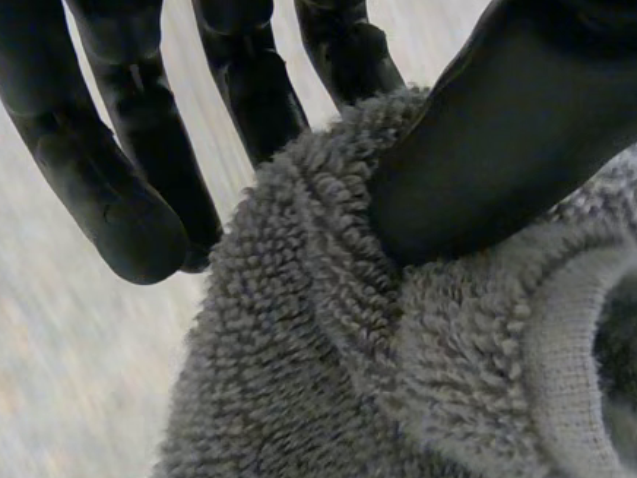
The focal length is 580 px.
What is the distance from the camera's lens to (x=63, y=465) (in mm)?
579

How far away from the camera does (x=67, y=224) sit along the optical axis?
1.928 feet

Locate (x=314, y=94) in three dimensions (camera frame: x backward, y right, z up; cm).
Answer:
(-68.0, -0.5, 16.7)

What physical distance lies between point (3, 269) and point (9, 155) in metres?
0.114

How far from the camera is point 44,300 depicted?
22.77 inches

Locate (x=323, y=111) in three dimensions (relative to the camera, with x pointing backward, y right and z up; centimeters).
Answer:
(-68.5, 0.6, 14.8)

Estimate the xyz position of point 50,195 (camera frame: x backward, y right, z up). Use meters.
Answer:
(-0.583, -0.273, 0.044)

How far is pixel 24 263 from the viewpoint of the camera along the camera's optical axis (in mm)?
573

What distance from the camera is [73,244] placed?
589 mm

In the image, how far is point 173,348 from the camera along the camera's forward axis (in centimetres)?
61.9

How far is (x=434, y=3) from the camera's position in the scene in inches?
28.86

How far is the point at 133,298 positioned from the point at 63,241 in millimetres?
92

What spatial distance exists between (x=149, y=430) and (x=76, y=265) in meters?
0.194

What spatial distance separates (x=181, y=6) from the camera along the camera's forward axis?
0.626m

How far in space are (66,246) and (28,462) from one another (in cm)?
22.7

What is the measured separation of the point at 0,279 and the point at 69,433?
173 mm

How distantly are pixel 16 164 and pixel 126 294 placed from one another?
0.169 meters

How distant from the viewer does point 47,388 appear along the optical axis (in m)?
0.576
